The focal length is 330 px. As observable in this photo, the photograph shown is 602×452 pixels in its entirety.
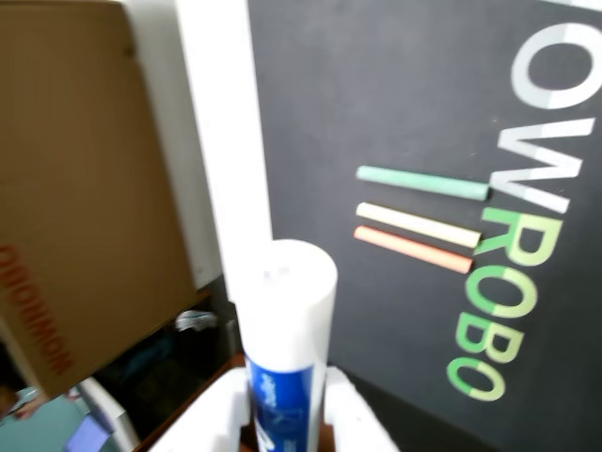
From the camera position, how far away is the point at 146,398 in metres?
1.839

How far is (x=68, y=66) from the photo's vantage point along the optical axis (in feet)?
1.016

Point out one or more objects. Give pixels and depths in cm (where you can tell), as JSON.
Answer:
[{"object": "blue marker", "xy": [287, 330]}, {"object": "cardboard box", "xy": [75, 188], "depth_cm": 34.0}]

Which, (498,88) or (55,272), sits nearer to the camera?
(498,88)

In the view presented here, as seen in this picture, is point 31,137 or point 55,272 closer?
point 31,137

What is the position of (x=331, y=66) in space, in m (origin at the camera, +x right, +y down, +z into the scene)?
(0.022, -0.111, 0.221)

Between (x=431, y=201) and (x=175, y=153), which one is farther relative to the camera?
(x=175, y=153)

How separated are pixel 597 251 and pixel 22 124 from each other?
1.444ft

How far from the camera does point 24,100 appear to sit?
0.288 m

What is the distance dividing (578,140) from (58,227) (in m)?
0.426

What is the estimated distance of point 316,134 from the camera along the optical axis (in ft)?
0.816

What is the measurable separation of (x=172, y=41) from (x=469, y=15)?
0.312m

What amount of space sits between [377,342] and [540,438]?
0.441ft

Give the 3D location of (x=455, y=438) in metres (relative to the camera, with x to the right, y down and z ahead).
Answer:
(0.139, 0.184, 0.289)

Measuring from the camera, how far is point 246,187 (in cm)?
31.7

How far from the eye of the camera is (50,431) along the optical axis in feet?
6.595

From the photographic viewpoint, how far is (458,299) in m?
0.235

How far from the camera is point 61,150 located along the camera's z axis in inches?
12.64
